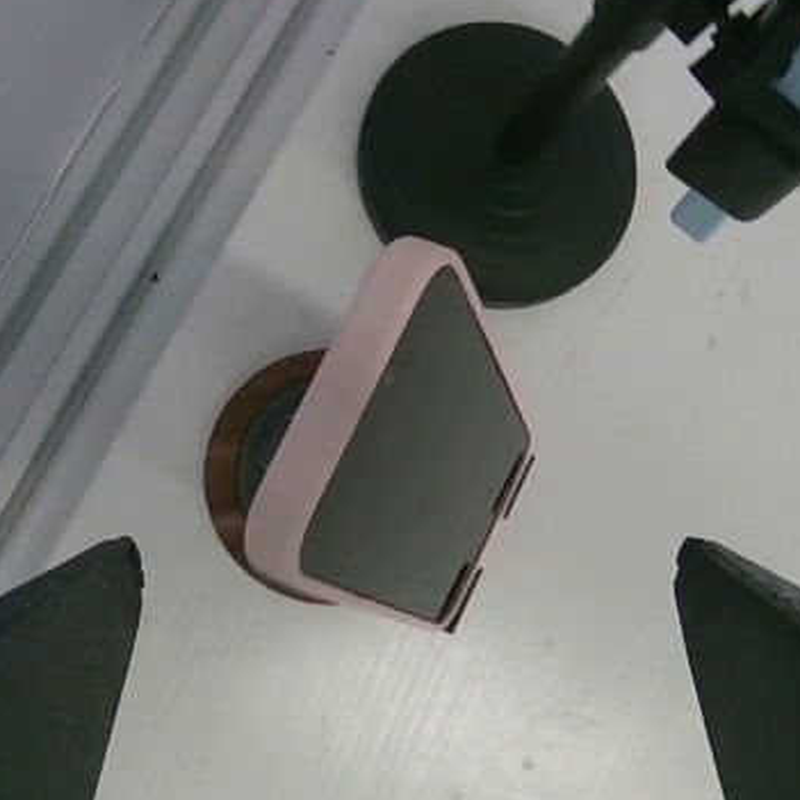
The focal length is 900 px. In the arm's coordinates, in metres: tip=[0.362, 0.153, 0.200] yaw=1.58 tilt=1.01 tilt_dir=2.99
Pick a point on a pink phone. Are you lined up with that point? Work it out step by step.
Pink phone: pixel (374, 443)
Where the gripper would land if it went straight down: (366, 558)
Error right in the picture ≈ -0.001 m
Error up in the picture ≈ 0.022 m
Picture right, in the arm's axes = (cos(yaw), sin(yaw)) = (cos(1.58), sin(1.58)) = (-0.009, 1.000)
Picture up, in the arm's axes = (-sin(yaw), cos(yaw)) = (-1.000, -0.009)
Move = error right * picture right + error up * picture up = -0.001 * (-0.009, 1.000) + 0.022 * (-1.000, -0.009) = (-0.022, -0.001) m
Goal = tip + move = (0.362, 0.153) + (-0.022, -0.001) = (0.340, 0.152) m
Distance to move = sqrt((-0.022)^2 + (-0.001)^2) = 0.022 m
Lined up (within 0.02 m)? 0.022 >= 0.02, so no
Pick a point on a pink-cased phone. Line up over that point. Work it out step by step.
Pink-cased phone: pixel (409, 265)
Where the gripper would land if it went straight down: (366, 558)
Error right in the picture ≈ 0.002 m
Error up in the picture ≈ 0.053 m
Picture right, in the arm's axes = (cos(yaw), sin(yaw)) = (cos(1.58), sin(1.58)) = (-0.009, 1.000)
Picture up, in the arm's axes = (-sin(yaw), cos(yaw)) = (-1.000, -0.009)
Move = error right * picture right + error up * picture up = 0.002 * (-0.009, 1.000) + 0.053 * (-1.000, -0.009) = (-0.053, 0.002) m
Goal = tip + move = (0.362, 0.153) + (-0.053, 0.002) = (0.309, 0.155) m
Distance to move = sqrt((-0.053)^2 + 0.002^2) = 0.053 m
Already lined up (within 0.02 m)? 0.053 >= 0.02, so no
